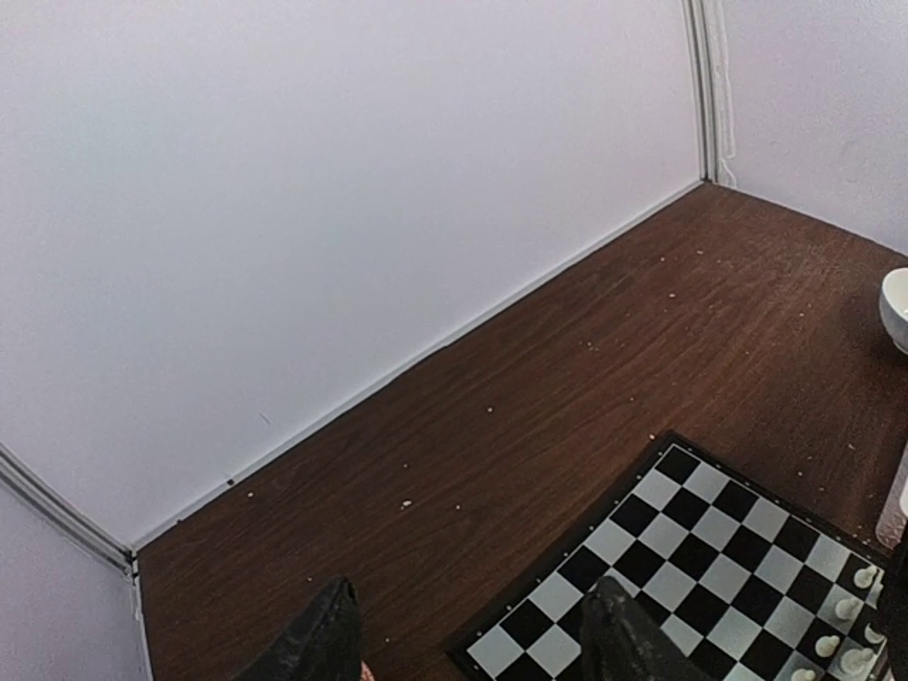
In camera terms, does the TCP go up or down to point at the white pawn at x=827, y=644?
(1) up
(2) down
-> 2
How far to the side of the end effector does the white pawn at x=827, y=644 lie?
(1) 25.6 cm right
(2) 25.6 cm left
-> 1
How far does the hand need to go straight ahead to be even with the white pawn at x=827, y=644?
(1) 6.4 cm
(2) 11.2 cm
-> 1
